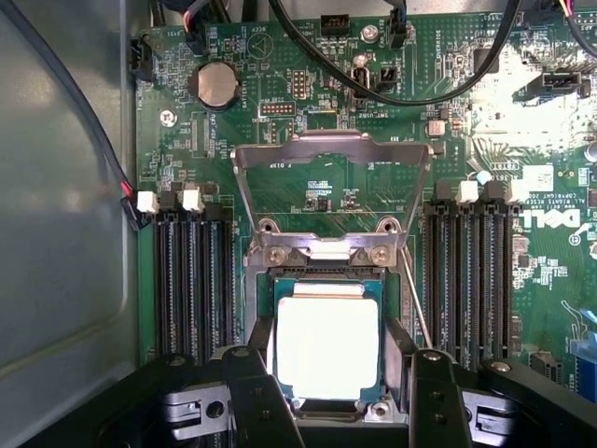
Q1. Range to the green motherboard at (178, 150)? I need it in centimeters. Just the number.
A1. 18

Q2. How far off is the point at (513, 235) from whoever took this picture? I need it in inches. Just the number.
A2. 6

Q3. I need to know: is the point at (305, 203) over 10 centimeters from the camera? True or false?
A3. true

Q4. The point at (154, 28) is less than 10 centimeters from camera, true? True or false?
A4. false

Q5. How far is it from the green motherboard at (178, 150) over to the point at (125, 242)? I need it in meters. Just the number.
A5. 0.05

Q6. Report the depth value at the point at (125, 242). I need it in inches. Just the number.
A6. 7

